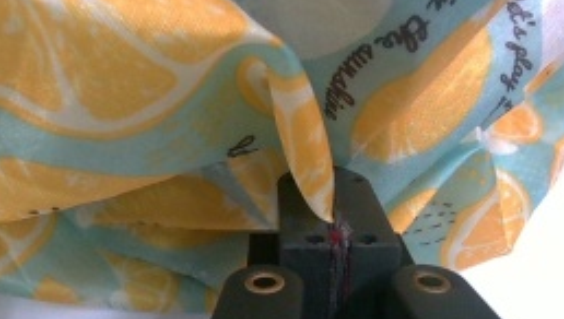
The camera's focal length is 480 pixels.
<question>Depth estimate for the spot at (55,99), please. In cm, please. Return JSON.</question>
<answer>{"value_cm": 7.1}</answer>
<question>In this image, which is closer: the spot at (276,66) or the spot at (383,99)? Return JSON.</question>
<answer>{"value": "spot at (276,66)"}</answer>
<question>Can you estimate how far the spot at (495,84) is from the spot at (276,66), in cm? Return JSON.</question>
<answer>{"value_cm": 6.0}</answer>
